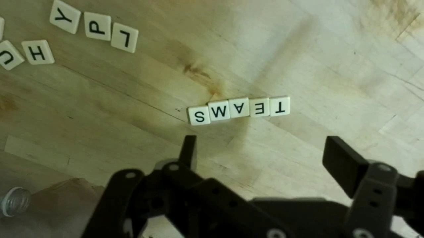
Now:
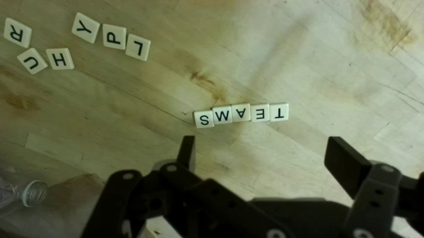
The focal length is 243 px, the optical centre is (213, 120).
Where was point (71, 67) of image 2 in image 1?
[51, 62]
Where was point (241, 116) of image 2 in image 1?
[239, 111]
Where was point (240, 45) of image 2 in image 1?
[237, 33]
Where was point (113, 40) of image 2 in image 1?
[96, 30]
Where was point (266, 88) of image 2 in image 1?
[265, 81]
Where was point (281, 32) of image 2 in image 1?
[281, 19]
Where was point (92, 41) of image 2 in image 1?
[73, 32]
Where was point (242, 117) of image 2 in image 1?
[240, 112]
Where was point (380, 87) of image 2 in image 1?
[386, 77]
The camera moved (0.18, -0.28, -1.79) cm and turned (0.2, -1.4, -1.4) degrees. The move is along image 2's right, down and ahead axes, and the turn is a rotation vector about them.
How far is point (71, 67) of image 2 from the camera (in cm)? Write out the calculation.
In image 1: (51, 62)
Lens distortion: small
Without the rotation = (51, 62) rotated by (-0.2, 1.4, 1.4) degrees = (61, 60)
Shift in x = 61 - 71 = -10 px
Pixels from centre = 61 - 213 = -152 px
Depth = (focal length · move right - pixels from centre · move ahead) / shift = (243 · 0.18 - (-152) · (-1.79)) / (-10) = (43.74 - 272.08) / (-10) = -228.34 / (-10) = 22.8 cm
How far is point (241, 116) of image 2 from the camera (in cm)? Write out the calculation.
In image 1: (239, 111)
Lens distortion: small
Without the rotation = (239, 111) rotated by (-0.2, 1.4, 1.4) degrees = (245, 113)
Shift in x = 245 - 241 = 4 px, too small to triangulate
Estimated depth ≈ 24.4 cm
